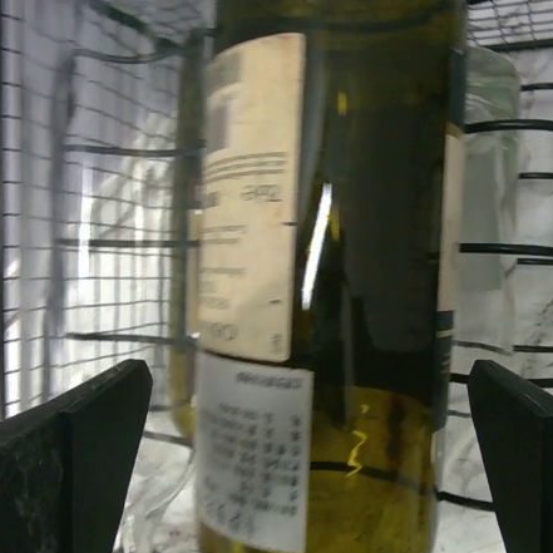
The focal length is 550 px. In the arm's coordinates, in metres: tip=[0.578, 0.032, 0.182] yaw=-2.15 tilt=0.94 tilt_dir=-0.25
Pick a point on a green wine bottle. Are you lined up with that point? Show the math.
Green wine bottle: at (336, 312)
Going straight down, the gripper lands at: (311, 373)
Error right in the image ≈ 0.015 m
Error up in the image ≈ 0.017 m
Image right, in the arm's axes = (cos(yaw), sin(yaw)) = (cos(-2.15), sin(-2.15)) = (-0.547, -0.837)
Image up, in the arm's axes = (-sin(yaw), cos(yaw)) = (0.837, -0.547)
Move = error right × image right + error up × image up = 0.015 × (-0.547, -0.837) + 0.017 × (0.837, -0.547) = (0.006, -0.022) m
Goal = tip + move = (0.578, 0.032) + (0.006, -0.022) = (0.584, 0.010) m
Length of the move = √(0.006² + (-0.022)²) = 0.023 m
Lined up (within 0.02 m)? 0.023 ≥ 0.02, so no
